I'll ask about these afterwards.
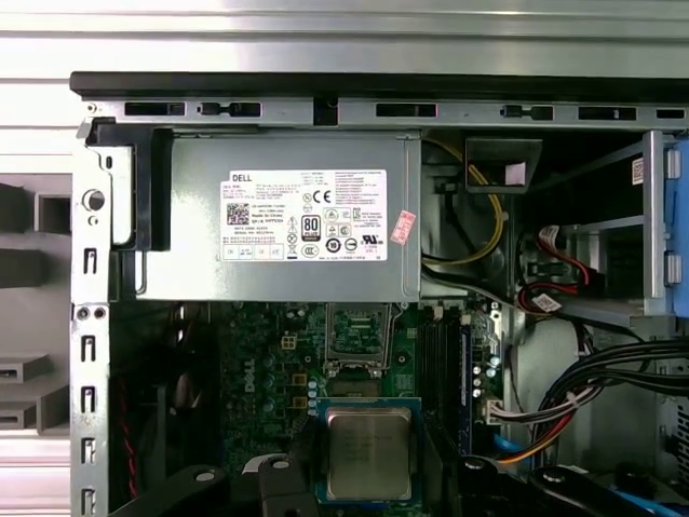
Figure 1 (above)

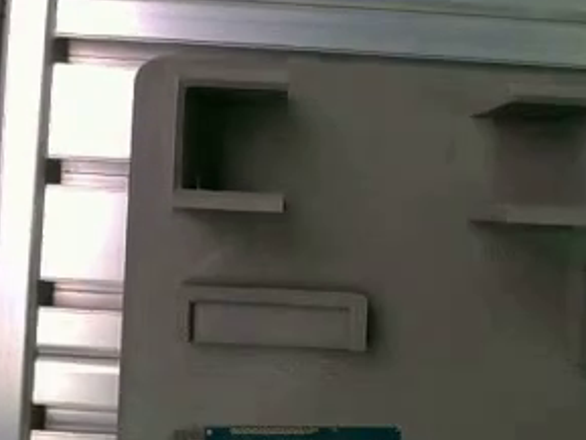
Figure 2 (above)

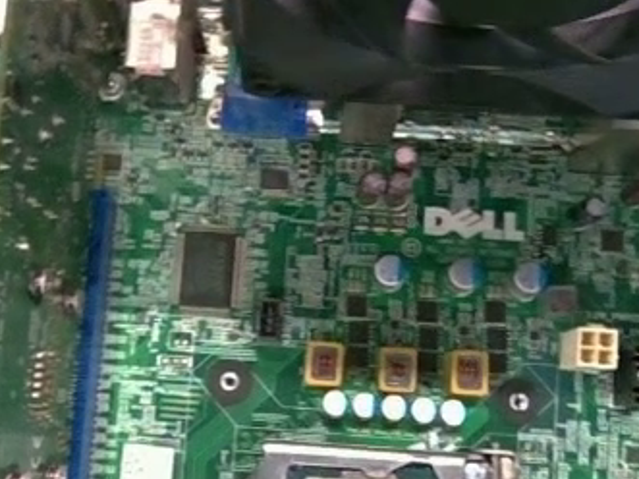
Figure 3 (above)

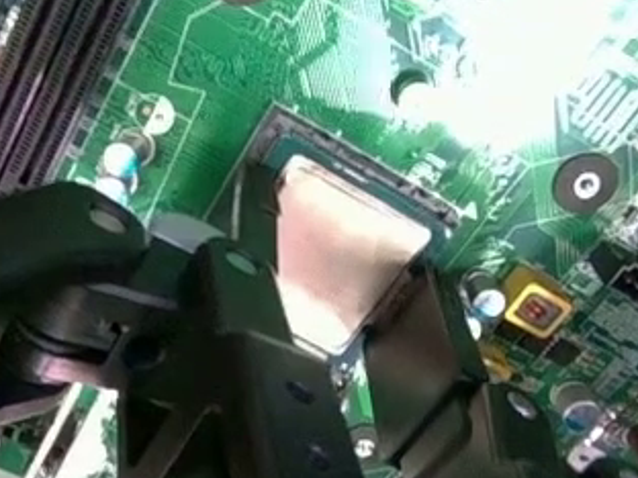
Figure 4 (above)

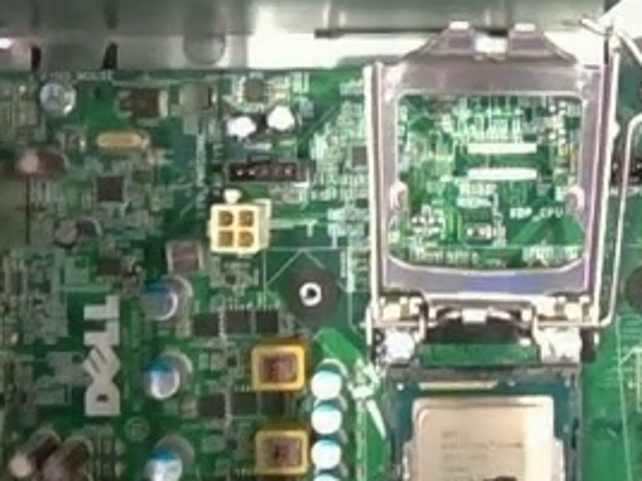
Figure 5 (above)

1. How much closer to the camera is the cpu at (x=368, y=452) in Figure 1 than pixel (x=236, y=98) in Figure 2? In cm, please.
9.0 cm.
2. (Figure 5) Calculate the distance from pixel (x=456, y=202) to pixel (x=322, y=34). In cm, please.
4.9 cm.
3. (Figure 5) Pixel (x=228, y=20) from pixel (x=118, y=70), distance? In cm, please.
3.3 cm.
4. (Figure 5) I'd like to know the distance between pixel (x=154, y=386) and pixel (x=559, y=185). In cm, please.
9.6 cm.
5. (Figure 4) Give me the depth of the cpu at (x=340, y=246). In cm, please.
15.4 cm.
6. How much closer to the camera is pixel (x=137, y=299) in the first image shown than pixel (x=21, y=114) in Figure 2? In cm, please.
5.9 cm.
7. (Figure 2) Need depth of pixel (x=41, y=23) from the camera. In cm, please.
25.6 cm.
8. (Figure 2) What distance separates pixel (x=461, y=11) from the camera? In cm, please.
26.5 cm.
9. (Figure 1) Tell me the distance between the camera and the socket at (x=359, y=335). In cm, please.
34.0 cm.
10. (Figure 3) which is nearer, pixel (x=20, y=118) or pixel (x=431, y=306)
Pixel (x=20, y=118).
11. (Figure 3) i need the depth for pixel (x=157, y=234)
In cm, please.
20.3 cm.
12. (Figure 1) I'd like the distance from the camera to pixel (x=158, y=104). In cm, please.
19.1 cm.
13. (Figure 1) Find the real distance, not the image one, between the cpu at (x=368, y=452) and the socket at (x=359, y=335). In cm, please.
19.3 cm.
